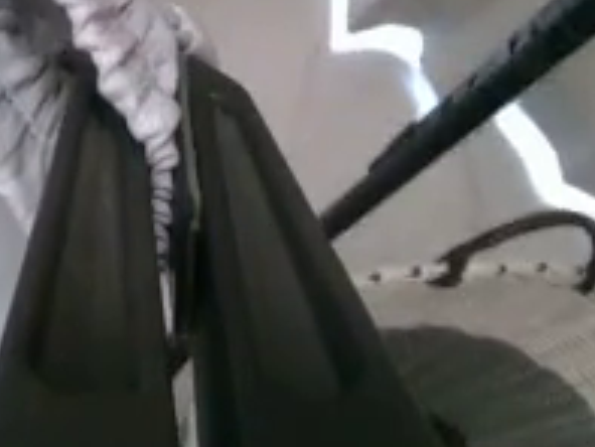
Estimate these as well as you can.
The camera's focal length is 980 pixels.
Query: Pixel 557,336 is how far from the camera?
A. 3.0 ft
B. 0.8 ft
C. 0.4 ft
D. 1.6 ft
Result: A
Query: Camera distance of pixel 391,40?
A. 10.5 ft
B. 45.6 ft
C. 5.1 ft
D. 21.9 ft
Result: C
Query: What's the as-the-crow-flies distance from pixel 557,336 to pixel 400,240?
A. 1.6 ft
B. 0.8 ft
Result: A
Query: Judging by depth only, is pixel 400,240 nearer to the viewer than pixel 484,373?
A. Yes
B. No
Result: B
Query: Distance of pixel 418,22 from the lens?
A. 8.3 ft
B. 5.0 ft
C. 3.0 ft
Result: B
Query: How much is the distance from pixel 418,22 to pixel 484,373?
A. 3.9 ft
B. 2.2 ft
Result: B
